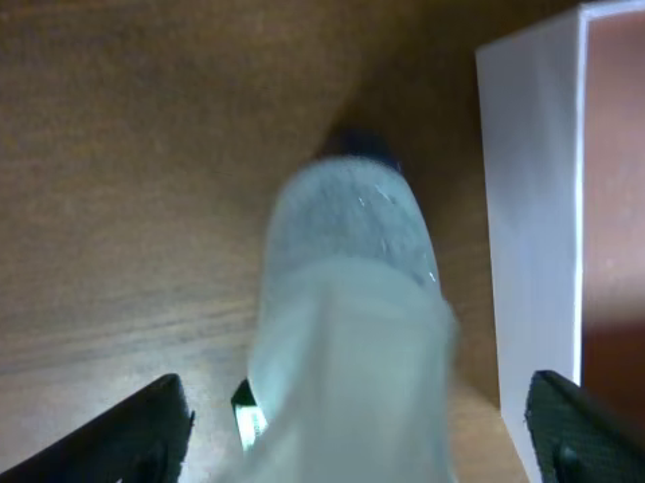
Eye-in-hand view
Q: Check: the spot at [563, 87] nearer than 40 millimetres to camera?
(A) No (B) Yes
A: (A) No
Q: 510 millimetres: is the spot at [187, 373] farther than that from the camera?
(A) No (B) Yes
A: (A) No
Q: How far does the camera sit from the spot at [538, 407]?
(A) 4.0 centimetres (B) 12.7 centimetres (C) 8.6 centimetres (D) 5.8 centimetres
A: (C) 8.6 centimetres
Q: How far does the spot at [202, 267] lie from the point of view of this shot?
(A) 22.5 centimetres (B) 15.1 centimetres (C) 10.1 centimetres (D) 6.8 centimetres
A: (A) 22.5 centimetres
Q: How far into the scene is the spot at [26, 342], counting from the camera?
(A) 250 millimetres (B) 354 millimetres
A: (A) 250 millimetres
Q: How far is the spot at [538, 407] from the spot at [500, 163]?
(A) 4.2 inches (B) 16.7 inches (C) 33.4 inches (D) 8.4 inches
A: (A) 4.2 inches
